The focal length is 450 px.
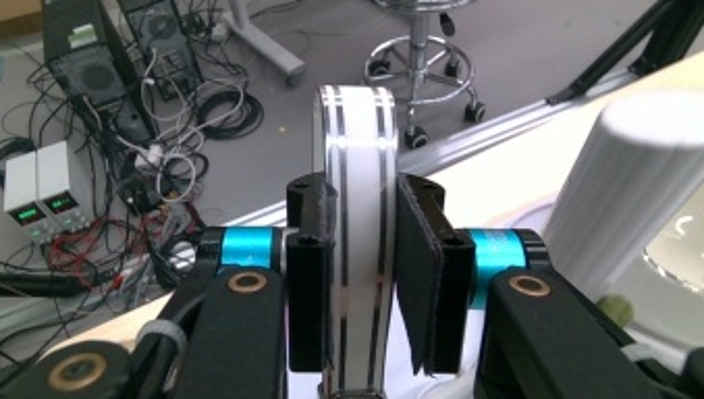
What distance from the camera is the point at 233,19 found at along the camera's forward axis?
1.69 meters

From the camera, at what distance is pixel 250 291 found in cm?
6.9

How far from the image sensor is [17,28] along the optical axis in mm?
1912

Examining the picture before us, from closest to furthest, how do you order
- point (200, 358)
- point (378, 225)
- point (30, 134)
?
point (200, 358), point (378, 225), point (30, 134)

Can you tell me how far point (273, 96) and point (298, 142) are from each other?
24.8 cm

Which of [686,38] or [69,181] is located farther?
[686,38]

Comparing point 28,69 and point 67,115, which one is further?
point 28,69

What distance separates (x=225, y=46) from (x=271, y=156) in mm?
647

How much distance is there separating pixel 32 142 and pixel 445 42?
1.43 metres

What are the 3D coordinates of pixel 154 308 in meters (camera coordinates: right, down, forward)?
(-0.163, 0.090, 0.362)

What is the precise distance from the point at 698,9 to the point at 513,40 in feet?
1.73

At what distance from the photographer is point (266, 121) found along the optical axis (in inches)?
56.51

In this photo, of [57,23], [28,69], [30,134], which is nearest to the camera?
[57,23]

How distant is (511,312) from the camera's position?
68 mm

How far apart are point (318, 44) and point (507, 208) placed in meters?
1.44

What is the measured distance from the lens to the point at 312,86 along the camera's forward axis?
1.54 metres

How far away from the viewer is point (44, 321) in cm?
99.8

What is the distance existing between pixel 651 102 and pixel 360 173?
5.5 cm

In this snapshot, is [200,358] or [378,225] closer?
[200,358]

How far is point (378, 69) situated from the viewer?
1.48 metres

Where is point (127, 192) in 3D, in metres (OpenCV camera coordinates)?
(-0.632, -0.020, 1.223)

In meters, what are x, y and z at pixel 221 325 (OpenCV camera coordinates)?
(-0.018, 0.018, 0.062)

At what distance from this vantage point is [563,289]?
0.07 metres
